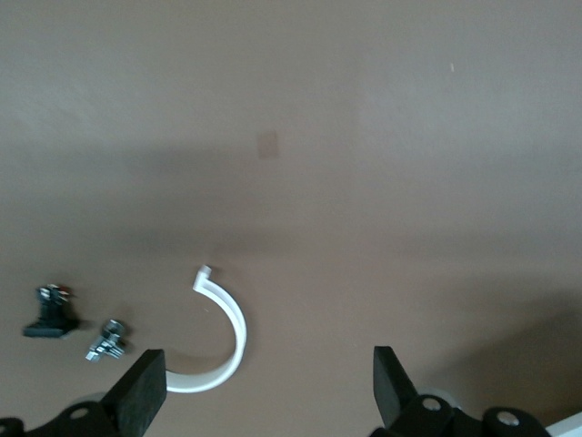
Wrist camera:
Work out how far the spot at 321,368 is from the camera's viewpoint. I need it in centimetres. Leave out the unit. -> 46.6
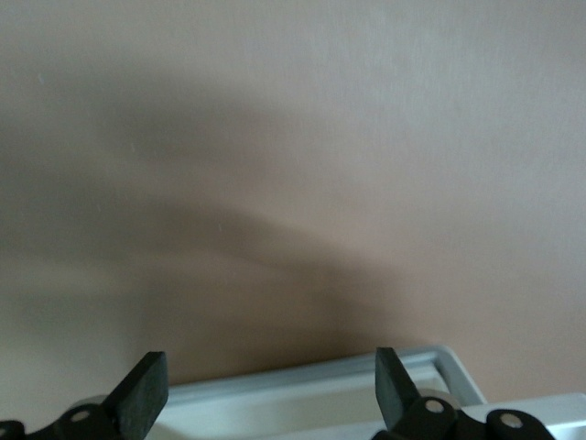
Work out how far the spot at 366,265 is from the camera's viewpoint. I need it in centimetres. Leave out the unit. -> 26.4
